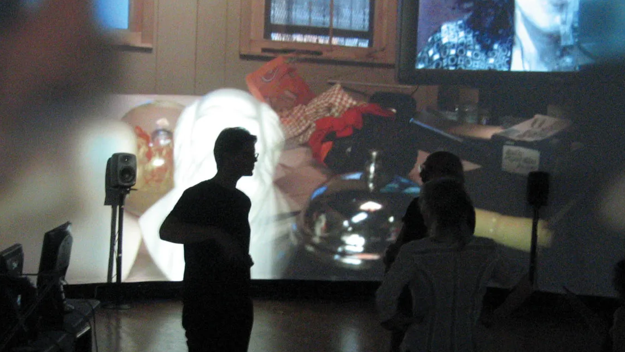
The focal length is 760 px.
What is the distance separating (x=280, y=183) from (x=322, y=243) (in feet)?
2.16

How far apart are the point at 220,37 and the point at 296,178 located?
1396 mm

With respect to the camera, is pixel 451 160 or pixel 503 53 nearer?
pixel 451 160

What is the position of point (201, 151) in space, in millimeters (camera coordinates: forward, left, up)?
(6577, 953, 212)

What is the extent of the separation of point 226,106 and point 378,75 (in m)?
1.40

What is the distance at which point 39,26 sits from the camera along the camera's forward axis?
19.8 ft

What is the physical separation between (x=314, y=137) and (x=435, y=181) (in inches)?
183

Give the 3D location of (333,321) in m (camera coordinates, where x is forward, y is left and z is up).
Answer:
(6.14, -0.17, -1.17)

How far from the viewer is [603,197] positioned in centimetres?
652

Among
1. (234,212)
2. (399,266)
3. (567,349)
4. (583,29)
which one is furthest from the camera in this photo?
(583,29)

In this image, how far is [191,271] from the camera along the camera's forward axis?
261cm

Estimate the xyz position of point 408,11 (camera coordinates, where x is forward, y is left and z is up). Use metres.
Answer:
(6.76, -0.86, 1.48)

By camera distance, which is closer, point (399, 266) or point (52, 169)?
point (399, 266)

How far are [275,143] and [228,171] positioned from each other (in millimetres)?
4088

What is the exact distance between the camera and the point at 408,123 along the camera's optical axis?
6.86 metres

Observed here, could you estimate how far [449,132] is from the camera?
22.3 ft

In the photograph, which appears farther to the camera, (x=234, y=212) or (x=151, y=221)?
(x=151, y=221)

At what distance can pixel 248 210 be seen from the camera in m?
2.71

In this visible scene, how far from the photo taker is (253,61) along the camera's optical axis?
6.70 m

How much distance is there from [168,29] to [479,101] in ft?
9.10

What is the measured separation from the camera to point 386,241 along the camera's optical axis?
677 centimetres

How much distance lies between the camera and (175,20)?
647cm

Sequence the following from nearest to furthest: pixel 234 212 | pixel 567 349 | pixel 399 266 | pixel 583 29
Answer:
1. pixel 399 266
2. pixel 234 212
3. pixel 567 349
4. pixel 583 29
